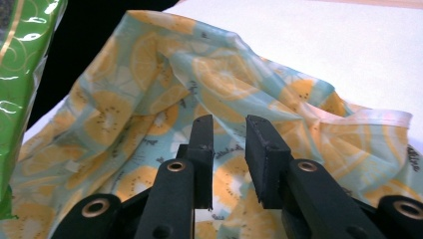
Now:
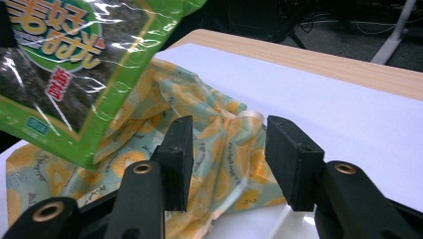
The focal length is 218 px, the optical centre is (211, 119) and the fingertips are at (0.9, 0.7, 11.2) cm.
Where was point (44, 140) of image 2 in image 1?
out of view
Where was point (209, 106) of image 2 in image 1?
[271, 98]
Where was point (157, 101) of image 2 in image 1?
[168, 85]
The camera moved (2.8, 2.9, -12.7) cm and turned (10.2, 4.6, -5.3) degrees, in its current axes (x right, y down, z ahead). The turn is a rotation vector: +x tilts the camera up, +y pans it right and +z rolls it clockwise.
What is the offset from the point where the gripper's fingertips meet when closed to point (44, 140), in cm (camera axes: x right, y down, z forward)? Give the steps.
In image 1: out of view, so can't triangulate
Depth by eye ≈ 13.1 cm
Right of the camera ≈ -10.2 cm
Down from the camera ≈ 1.3 cm
From the fingertips = (right, down, depth) − fingertips = (-10.2, 1.3, 13.1) − (0.9, 0.7, 11.2) = (-11.1, 0.6, 1.9) cm
Between the fingers? no
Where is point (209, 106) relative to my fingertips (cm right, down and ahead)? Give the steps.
In image 1: (271, 98)
Lens distortion: small
Corrected for the turn = (271, 98) rotated by (-10.2, -4.6, 5.3) degrees = (252, 142)
Shift in x = 252 − 209 = 43 px
Pixels from centre = 252 − 211 = 41 px
Depth = (focal length × move right − pixels from centre × move ahead) ÷ shift = (218 × 2.8 − 41 × (-12.7)) ÷ 43 = (610.4 − (-520.7)) ÷ 43 = 1131.1 ÷ 43 = 26.3 cm
Right of the camera = (x − centre x) × depth ÷ focal length = (209 − 211) × 26.3 ÷ 218 = -0.2 cm
Down from the camera = (y − centre y) × depth ÷ focal length = (106 − 119) × 26.3 ÷ 218 = -1.6 cm
From the fingertips = (right, down, depth) − fingertips = (-0.2, -1.6, 26.3) − (0.9, 0.7, 11.2) = (-1.1, -2.3, 15.1) cm
Between the fingers? no
